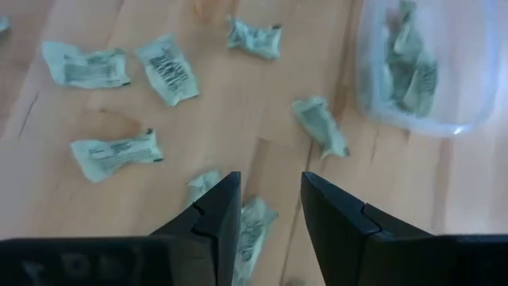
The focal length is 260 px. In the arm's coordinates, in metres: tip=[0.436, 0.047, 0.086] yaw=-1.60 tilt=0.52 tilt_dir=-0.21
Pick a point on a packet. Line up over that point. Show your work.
Packet: at (253, 225)
Going straight down, the gripper lands at: (253, 184)
Error right in the picture ≈ 0.000 m
Error up in the picture ≈ -0.029 m
Picture right, in the arm's axes = (cos(yaw), sin(yaw)) = (cos(-1.60), sin(-1.60)) = (-0.029, -1.000)
Picture up, in the arm's axes = (-sin(yaw), cos(yaw)) = (1.000, -0.029)
Move = error right × picture right + error up × picture up = 0.000 × (-0.029, -1.000) + (-0.029) × (1.000, -0.029) = (-0.029, 0.001) m
New position = tip + move = (0.436, 0.047) + (-0.029, 0.001) = (0.407, 0.048) m
Length of the move = √((-0.029)² + 0.001²) = 0.029 m
Lined up before the move (within 0.02 m)? 0.029 ≥ 0.02, so no
